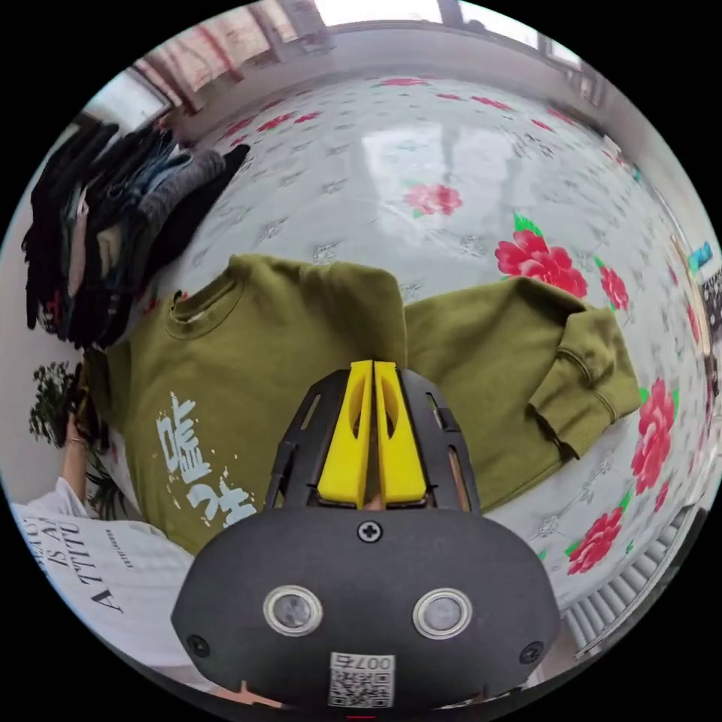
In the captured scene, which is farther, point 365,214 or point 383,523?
point 365,214

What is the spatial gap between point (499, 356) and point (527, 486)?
0.153 m

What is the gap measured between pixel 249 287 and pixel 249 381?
5.12 inches

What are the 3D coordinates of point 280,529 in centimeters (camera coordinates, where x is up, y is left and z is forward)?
(-4.2, 2.2, 4.4)

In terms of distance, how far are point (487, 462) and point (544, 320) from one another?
0.172 m

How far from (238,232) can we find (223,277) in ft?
0.405

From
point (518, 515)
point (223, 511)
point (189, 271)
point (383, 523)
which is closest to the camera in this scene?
point (383, 523)

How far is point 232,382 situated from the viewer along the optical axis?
0.795ft

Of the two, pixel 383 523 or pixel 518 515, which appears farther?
pixel 518 515

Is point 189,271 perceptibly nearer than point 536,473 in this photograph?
No

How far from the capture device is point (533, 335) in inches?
7.45

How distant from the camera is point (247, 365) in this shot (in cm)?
23.8

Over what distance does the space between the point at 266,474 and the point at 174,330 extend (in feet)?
0.996

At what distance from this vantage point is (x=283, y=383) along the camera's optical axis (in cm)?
22.4

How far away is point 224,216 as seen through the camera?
339mm

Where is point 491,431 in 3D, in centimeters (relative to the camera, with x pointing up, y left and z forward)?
(-6.5, -13.3, 18.8)

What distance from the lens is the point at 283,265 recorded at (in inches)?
9.65

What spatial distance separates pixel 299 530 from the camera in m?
0.044

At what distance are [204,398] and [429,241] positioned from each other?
0.379 m

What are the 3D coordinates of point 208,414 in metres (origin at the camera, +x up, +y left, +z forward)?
(-0.067, 0.222, 0.255)

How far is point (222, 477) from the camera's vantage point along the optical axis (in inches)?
9.52

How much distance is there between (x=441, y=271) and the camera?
22.3cm

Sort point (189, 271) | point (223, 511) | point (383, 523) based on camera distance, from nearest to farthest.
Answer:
1. point (383, 523)
2. point (223, 511)
3. point (189, 271)
